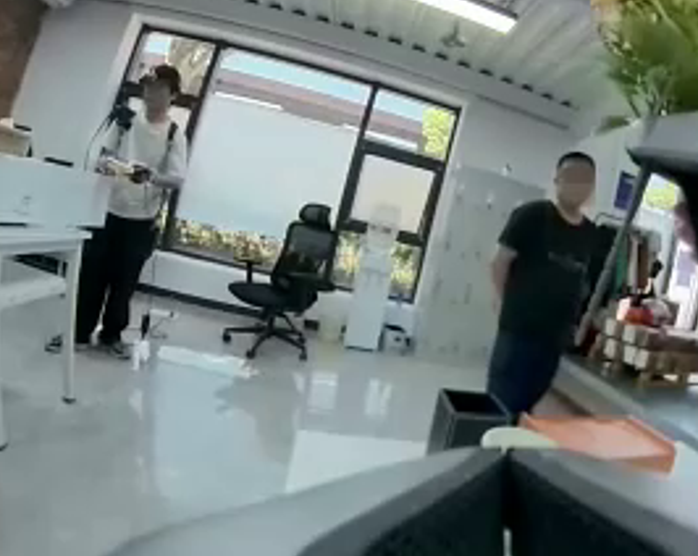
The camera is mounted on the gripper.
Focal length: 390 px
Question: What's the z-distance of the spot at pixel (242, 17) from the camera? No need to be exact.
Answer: ~343 cm

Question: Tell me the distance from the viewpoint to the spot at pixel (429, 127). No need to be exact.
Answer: ~384 cm

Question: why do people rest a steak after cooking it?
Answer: resting lets the juices settle back into the meat so fewer run out when you cut it.

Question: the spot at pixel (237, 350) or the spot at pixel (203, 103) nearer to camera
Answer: The spot at pixel (237, 350)

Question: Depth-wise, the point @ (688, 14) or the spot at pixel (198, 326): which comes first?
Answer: The point @ (688, 14)

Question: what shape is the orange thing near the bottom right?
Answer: flat and roughly rectangular

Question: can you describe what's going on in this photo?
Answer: it's a bright room with a shiny pale floor and big dark-framed windows, seen at a tilt. two people are standing in it, one on the left by a white table holding something and one on the right with arms behind the back. there's an empty office chair between them, and some greenery pokes in at the top right.

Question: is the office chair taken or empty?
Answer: the office chair is empty, nobody is sitting in it.

